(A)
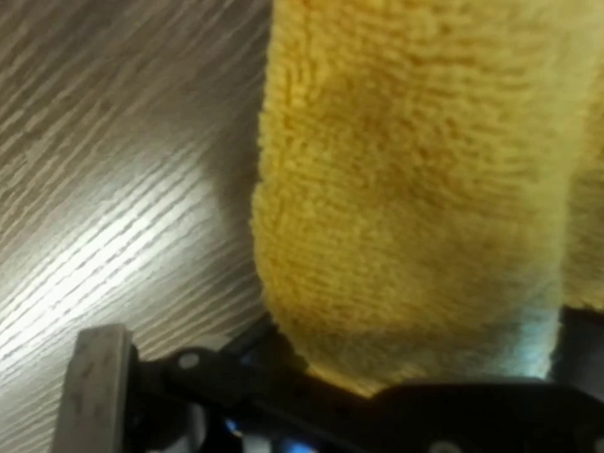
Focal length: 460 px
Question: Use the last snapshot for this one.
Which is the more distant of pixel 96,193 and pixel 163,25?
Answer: pixel 96,193

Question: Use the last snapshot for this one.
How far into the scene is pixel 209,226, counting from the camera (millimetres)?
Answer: 131 mm

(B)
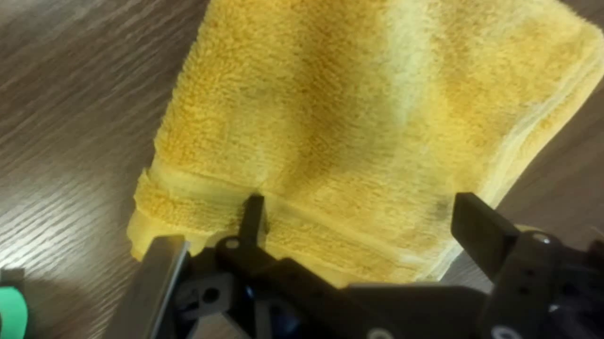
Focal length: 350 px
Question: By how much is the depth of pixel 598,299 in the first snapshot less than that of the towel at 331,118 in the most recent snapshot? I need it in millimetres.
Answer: 25 mm

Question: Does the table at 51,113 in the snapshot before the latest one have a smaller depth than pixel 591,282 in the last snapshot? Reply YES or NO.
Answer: NO

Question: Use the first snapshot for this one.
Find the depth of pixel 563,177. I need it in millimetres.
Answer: 103 mm

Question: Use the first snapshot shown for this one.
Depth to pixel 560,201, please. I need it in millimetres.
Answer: 105 mm

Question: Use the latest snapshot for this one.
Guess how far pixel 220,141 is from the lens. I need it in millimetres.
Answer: 134 mm

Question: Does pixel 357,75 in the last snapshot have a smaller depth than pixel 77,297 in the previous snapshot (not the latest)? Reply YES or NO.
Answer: YES

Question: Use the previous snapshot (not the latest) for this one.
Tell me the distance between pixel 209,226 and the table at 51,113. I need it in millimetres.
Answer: 46 mm

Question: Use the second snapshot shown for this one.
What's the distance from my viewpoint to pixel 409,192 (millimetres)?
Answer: 154 mm

